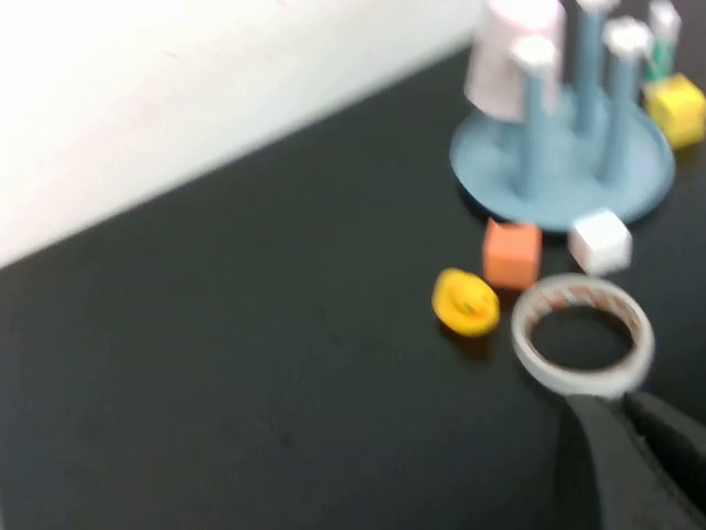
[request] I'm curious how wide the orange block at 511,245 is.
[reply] Roughly 1.8 in.
